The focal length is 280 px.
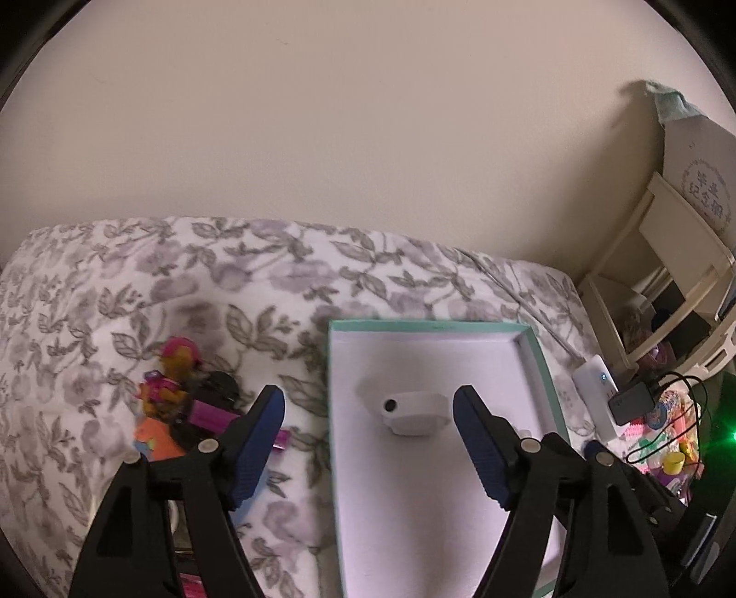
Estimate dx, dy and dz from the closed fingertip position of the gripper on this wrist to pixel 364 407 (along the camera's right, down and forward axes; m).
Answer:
(-0.002, 0.044, 0.108)

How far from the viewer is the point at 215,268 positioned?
30.5cm

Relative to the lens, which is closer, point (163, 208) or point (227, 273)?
point (227, 273)

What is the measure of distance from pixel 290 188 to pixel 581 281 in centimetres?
58.9

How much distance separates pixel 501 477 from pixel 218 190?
0.439 m

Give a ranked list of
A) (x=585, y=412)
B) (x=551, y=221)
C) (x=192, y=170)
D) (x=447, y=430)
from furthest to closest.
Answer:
(x=551, y=221) → (x=192, y=170) → (x=585, y=412) → (x=447, y=430)

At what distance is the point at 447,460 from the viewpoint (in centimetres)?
21.9

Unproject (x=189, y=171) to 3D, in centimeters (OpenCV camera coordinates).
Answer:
(-25.8, -21.1, 31.2)

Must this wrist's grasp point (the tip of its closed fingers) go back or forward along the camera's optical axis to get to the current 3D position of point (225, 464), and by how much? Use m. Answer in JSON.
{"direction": "back", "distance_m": 0.063}

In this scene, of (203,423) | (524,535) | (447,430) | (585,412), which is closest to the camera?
(524,535)

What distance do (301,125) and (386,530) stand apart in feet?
1.408

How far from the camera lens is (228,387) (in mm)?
212

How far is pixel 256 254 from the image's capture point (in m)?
0.327

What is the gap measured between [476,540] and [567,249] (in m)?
0.489

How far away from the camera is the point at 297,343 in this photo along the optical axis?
0.878 ft

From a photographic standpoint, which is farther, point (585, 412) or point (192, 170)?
point (192, 170)

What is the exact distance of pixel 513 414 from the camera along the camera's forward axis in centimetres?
25.3

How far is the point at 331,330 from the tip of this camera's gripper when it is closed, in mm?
127

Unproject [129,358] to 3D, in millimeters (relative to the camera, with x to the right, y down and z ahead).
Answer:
(-250, 44, 217)

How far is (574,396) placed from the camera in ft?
0.917

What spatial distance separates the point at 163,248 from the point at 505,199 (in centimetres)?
49.8

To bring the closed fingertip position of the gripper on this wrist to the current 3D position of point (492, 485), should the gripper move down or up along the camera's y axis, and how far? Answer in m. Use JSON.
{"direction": "down", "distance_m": 0.019}

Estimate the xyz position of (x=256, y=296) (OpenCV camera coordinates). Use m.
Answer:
(-0.120, -0.022, 0.291)

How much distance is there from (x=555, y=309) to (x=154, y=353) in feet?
1.736

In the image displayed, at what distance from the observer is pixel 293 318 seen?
0.283 m

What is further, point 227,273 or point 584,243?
point 584,243

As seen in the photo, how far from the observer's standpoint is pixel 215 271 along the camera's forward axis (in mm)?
302
